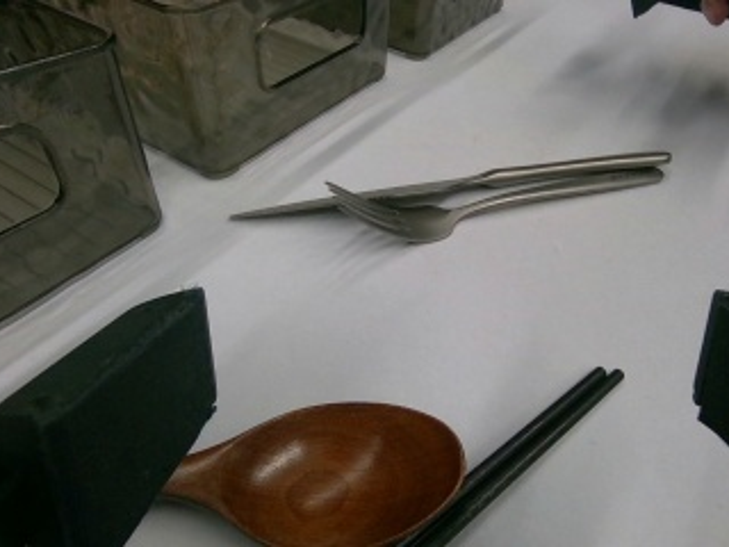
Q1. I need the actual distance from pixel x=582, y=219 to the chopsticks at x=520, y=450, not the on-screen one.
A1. 128 mm.

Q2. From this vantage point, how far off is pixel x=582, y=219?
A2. 232 mm.

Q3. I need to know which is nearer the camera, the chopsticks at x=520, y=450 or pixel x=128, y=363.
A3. Pixel x=128, y=363.

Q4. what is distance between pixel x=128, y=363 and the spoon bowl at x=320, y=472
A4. 83 mm.

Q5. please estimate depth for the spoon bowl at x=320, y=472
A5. 136 mm.

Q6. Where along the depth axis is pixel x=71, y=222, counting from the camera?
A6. 181 mm.

